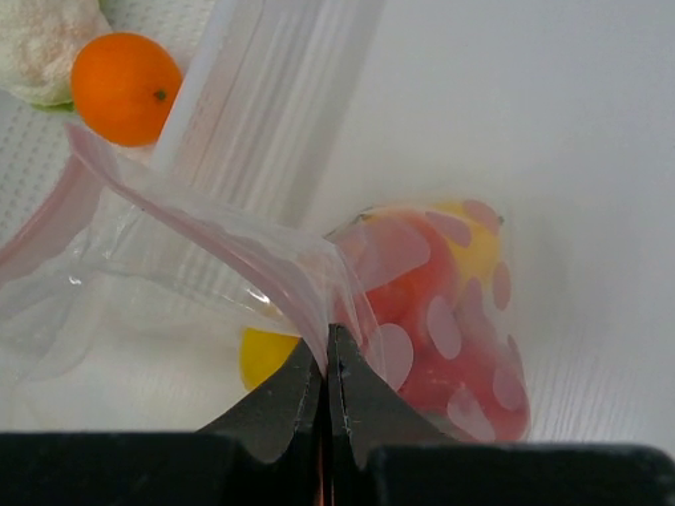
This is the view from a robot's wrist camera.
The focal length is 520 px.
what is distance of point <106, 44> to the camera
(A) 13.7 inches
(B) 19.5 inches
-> A
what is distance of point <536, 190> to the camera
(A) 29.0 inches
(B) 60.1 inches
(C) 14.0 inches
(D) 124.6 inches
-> C
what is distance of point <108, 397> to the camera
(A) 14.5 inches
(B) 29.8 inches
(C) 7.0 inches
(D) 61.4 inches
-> A
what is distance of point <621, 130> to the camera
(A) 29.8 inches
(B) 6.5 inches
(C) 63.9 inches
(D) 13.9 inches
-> D
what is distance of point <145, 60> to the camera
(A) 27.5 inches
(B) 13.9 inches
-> B
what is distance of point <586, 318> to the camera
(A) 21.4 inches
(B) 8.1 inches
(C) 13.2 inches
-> C
